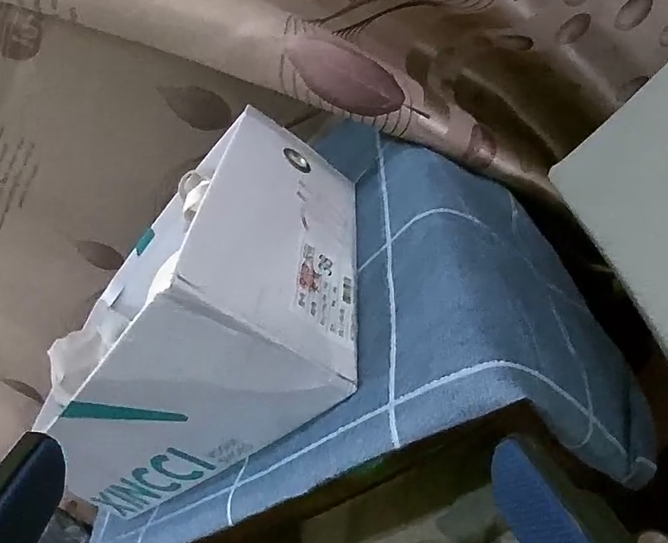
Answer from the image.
When you look at this photo, can you tell me which of the two, the surface at (506, 351) or the surface at (593, 70), is positioned farther away from the camera that took it? Tell me briefly.
Answer:
The surface at (593, 70) is more distant.
what is distance of the surface at (340, 268) to the camera
Tell me briefly.
Answer:
Estimated at 32.8 centimeters.
i need the depth for the surface at (452, 322)
Tell me briefly.
Answer:
It's 23.8 centimeters away.
Calculate the distance from the surface at (419, 194) to the surface at (37, 120). Tell me briefly.
Answer:
The distance is about 47.3 centimeters.
What is the distance between the surface at (593, 70) and the surface at (506, 351), measured point to point? Tell me briefly.
Answer:
approx 31.6 centimeters
What's the range from the camera to the surface at (321, 238)? Tell me briefly.
Answer:
I'd say 33.8 centimeters.
Length of the straight line joining the surface at (452, 322) and the surface at (321, 238)? Tell me briefly.
Answer:
~12.8 centimeters
